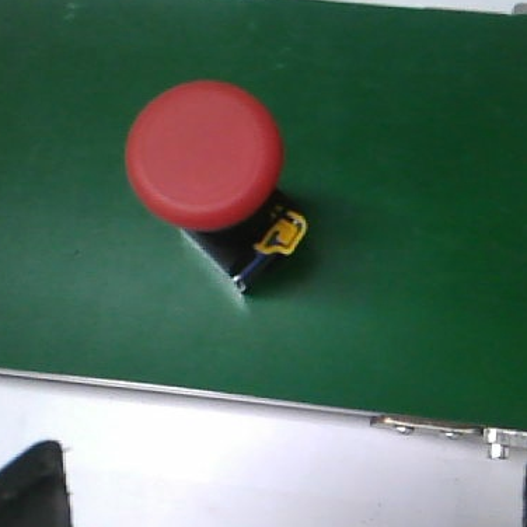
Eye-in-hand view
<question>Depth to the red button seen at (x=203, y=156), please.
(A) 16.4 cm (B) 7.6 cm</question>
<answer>A</answer>
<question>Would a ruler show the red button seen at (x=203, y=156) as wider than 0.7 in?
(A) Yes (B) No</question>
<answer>A</answer>
